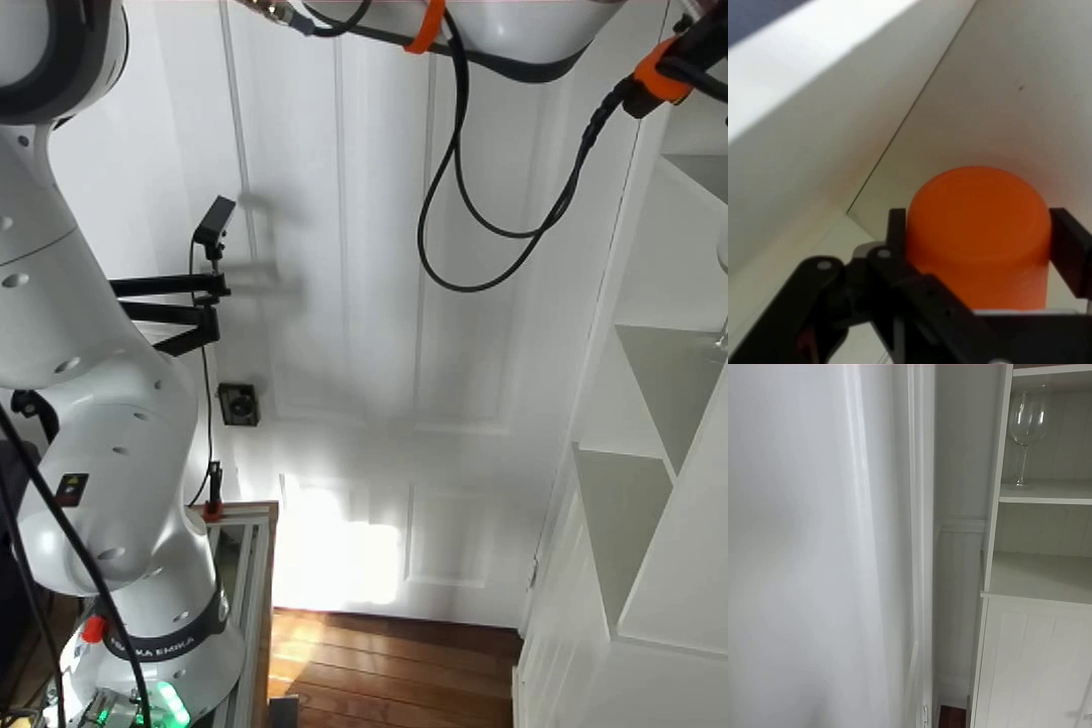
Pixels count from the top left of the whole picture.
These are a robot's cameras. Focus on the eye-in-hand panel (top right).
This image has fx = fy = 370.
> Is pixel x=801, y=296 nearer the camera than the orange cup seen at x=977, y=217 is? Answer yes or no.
yes
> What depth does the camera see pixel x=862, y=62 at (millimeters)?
80 mm
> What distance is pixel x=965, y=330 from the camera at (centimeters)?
8.0 cm
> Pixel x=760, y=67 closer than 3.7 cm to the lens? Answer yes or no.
no
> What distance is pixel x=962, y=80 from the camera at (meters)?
0.172 m
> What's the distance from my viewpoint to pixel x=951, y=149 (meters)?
0.211 m
